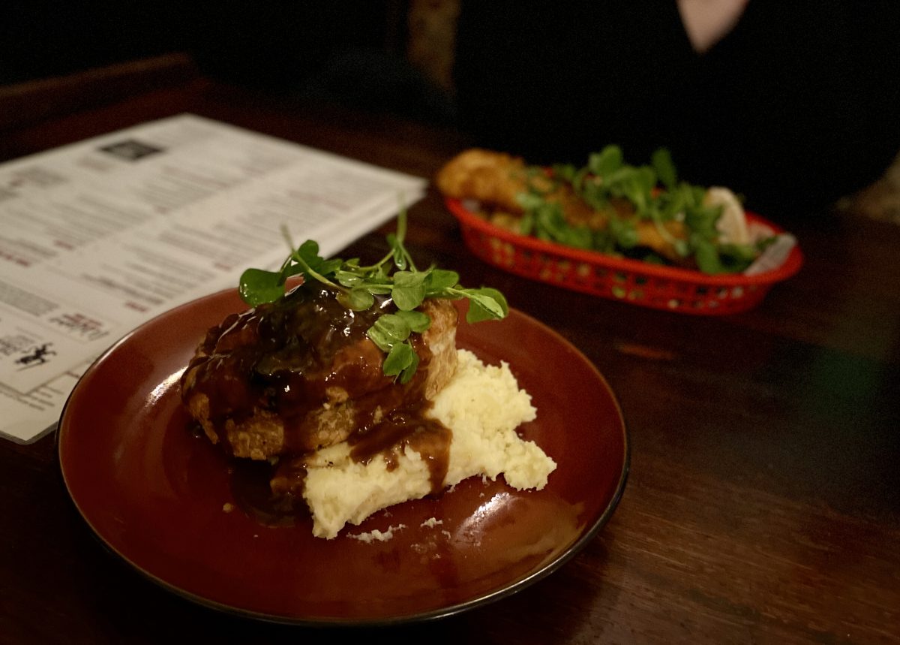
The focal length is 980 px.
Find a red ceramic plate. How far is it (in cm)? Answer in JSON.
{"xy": [340, 574], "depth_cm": 40.3}
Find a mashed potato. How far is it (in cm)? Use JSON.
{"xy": [471, 450], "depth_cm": 45.5}
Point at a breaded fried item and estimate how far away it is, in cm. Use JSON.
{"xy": [306, 375], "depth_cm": 43.3}
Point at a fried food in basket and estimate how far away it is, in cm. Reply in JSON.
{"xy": [607, 208], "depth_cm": 68.5}
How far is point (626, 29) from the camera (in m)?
0.91
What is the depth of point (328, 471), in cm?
43.8
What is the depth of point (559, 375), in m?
0.52
